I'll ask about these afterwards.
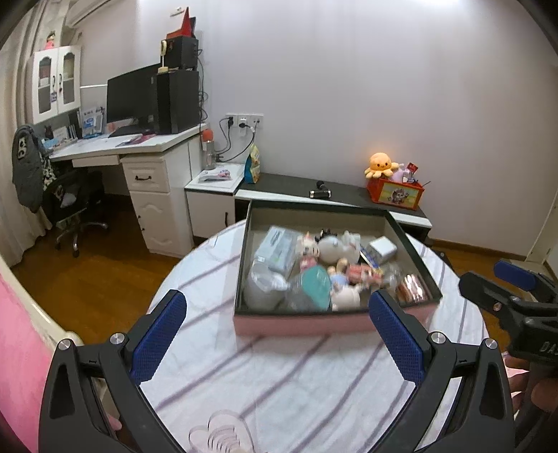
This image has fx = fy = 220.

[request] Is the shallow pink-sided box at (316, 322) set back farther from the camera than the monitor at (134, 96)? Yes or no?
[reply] No
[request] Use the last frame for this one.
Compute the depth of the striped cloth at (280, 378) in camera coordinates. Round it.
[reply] Looks like 20 cm.
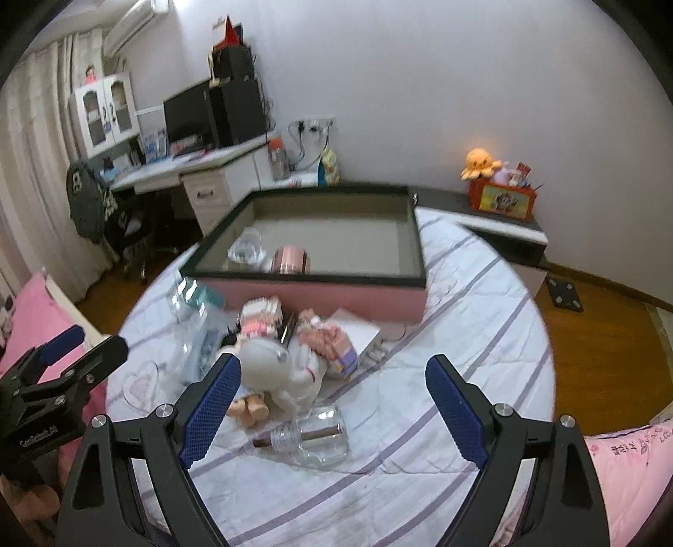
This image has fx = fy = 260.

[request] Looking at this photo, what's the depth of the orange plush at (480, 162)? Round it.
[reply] It's roughly 94 cm from the lens.
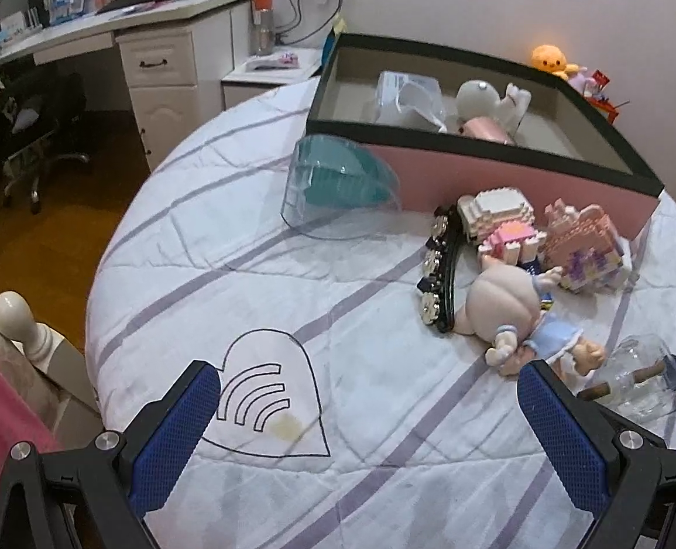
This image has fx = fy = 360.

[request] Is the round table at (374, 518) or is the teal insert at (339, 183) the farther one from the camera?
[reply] The teal insert is deeper.
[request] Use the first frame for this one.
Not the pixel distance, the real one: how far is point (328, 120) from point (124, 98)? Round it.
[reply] Best guess: 139 cm.
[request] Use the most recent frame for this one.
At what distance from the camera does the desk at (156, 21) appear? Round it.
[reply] Somewhere near 76 cm.
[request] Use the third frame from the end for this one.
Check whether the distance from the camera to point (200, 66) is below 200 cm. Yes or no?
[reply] Yes
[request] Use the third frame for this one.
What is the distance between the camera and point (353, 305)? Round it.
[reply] About 18 cm.
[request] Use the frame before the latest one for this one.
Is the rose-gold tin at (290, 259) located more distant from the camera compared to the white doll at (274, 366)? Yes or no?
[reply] Yes
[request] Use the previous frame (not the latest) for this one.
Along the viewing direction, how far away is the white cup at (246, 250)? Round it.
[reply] 31 cm from the camera.
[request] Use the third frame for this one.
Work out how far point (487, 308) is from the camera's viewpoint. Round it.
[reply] It's roughly 16 cm from the lens.
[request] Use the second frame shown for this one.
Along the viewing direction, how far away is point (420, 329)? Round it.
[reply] 25 cm from the camera.
